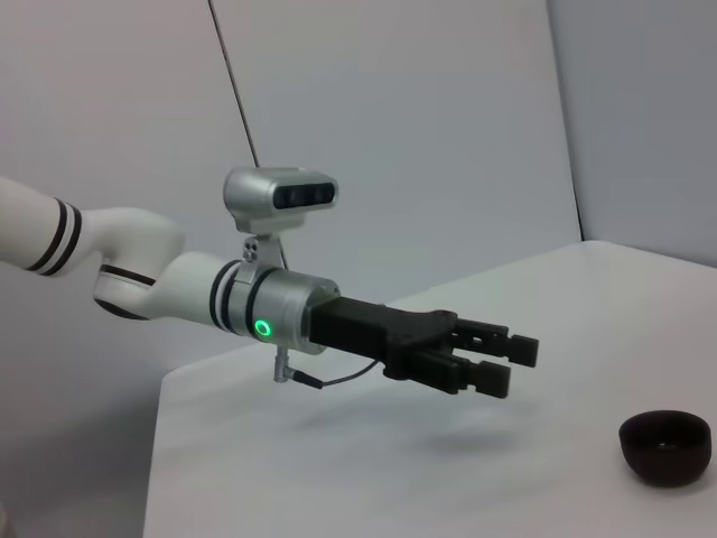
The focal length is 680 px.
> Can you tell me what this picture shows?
A white robot arm with a black two-fingered gripper and a silver camera mounted on it extends over a white table, with a small dark bowl off to the right.
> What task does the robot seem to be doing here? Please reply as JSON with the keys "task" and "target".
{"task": "possibly reaching toward an object on the table", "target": "dark bowl"}
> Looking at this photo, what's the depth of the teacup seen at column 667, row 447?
Maybe 41.3 cm.
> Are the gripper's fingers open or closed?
The gripper's fingers are open.
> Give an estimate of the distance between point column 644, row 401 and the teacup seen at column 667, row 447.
roughly 9.6 cm
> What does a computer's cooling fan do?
It moves air over or away from hot parts so that the computer doesn't overheat.
